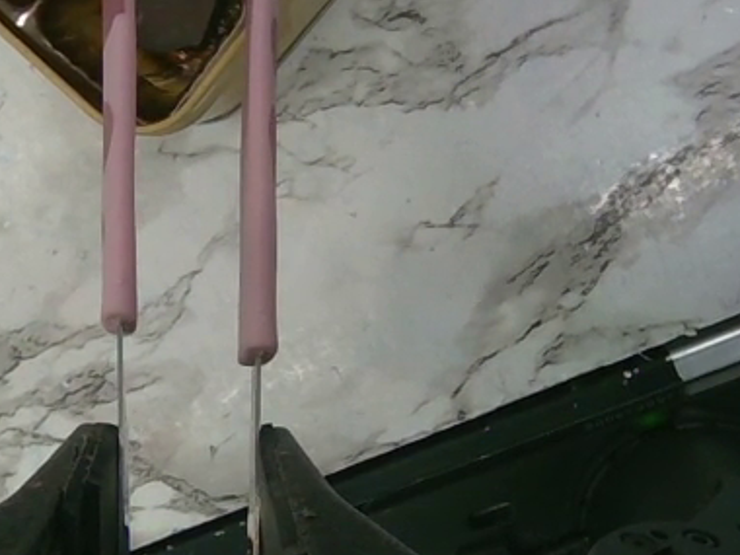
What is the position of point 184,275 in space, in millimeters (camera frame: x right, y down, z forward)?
(-61, -1, 273)

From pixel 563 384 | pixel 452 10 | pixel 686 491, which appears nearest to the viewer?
pixel 686 491

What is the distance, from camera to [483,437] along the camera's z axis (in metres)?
0.278

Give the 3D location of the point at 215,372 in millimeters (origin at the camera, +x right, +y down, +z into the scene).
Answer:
(-52, 32, 280)

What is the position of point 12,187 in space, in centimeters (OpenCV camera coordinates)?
(-11.9, -3.1, 27.0)

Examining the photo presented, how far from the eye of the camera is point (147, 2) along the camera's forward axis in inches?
9.09

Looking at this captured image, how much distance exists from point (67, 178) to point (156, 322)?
56 mm

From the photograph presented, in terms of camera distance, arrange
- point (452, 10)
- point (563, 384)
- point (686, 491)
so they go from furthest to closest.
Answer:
point (563, 384)
point (452, 10)
point (686, 491)

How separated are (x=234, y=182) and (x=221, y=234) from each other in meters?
0.017

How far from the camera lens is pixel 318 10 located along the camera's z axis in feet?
0.806

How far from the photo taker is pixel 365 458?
0.283m

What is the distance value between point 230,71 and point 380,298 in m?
0.092

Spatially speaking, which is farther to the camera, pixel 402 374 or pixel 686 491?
pixel 402 374

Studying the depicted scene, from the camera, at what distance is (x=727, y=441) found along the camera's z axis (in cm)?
25.1

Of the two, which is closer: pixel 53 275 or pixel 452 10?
pixel 452 10

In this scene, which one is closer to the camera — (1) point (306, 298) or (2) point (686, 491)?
(2) point (686, 491)

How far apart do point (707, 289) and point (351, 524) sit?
0.192m

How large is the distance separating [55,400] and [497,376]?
152 mm

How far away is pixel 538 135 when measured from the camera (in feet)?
0.837

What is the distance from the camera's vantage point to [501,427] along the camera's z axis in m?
0.277

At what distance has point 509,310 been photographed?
268 millimetres

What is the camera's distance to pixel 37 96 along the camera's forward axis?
263 millimetres

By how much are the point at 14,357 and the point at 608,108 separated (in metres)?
0.207
